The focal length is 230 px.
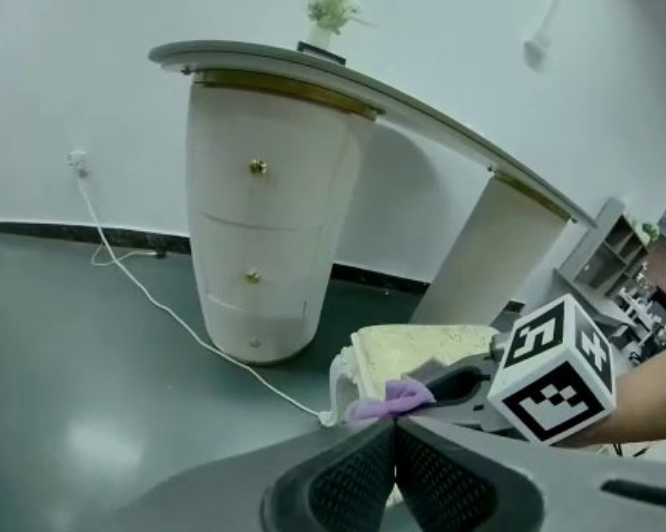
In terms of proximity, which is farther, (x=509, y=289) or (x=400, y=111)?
(x=509, y=289)

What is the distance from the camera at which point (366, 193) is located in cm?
95.9

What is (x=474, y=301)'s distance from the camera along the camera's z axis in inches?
26.43

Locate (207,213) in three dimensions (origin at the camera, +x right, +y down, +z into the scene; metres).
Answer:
(-0.243, -0.105, 0.447)

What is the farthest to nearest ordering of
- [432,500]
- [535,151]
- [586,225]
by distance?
[535,151] > [586,225] > [432,500]

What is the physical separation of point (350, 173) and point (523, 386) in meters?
0.482

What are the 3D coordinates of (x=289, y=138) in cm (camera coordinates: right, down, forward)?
(-7.5, -20.4, 36.7)

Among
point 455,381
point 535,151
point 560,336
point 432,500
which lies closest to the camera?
point 432,500

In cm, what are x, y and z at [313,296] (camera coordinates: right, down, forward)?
(-5.5, 8.4, 65.2)

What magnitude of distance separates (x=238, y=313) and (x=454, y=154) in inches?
37.93

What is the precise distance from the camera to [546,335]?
0.104 metres

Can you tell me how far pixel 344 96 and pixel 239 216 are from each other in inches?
10.61

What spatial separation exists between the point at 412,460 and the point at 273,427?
640 mm

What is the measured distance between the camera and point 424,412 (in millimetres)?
183

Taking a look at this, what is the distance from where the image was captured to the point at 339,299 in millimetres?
1051

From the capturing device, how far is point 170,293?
0.881 meters

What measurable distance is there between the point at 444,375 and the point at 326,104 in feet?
1.389

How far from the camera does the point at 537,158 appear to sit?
0.796 m

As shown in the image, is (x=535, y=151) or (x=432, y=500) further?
(x=535, y=151)

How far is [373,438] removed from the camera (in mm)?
77

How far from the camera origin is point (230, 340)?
0.647 meters

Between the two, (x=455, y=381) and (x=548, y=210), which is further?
(x=548, y=210)

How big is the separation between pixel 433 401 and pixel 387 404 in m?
0.049
